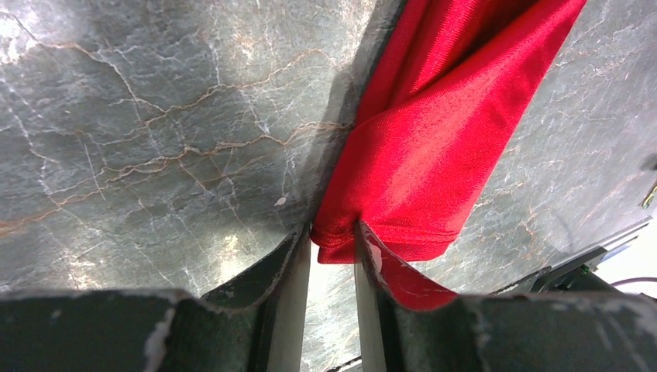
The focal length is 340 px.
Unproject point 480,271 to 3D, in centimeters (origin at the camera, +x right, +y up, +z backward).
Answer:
(13.0, -7.5, -29.6)

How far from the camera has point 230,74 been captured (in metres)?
0.10

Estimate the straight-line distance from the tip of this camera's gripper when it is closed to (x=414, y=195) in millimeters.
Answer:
45

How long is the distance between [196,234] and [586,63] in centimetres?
23.8

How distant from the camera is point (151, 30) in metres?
0.08

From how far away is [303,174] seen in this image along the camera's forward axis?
134 mm

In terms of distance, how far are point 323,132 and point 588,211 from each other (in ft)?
1.27

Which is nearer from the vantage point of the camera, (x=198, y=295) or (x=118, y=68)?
(x=118, y=68)

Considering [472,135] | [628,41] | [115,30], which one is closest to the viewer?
[115,30]

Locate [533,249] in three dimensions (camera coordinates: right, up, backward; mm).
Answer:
(206, -64, -344)

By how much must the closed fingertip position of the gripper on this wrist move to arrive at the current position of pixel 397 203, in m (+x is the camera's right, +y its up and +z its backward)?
(0.032, 0.011, -0.009)

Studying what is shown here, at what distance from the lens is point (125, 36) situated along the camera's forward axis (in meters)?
0.08

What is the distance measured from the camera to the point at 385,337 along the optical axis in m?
0.06

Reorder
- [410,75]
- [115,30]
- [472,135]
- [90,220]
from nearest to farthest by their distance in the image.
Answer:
[115,30]
[90,220]
[410,75]
[472,135]

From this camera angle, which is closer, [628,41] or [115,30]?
[115,30]

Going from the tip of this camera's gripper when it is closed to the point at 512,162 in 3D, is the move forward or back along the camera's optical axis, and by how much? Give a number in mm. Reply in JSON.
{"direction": "forward", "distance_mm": 71}

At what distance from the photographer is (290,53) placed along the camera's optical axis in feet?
0.35

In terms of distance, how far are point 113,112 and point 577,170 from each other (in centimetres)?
33.6

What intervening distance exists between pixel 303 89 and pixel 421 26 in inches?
1.92

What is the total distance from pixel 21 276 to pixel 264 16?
4.15 inches

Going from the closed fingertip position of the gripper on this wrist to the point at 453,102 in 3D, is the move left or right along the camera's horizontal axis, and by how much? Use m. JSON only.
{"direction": "right", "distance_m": 0.051}

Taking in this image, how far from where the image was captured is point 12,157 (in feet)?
0.27

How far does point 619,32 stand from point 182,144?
255 millimetres

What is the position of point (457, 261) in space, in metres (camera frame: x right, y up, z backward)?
(0.096, -0.058, -0.259)

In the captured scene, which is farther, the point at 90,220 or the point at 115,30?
the point at 90,220

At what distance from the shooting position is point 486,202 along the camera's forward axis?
0.23m

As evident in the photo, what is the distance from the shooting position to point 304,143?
0.416 feet
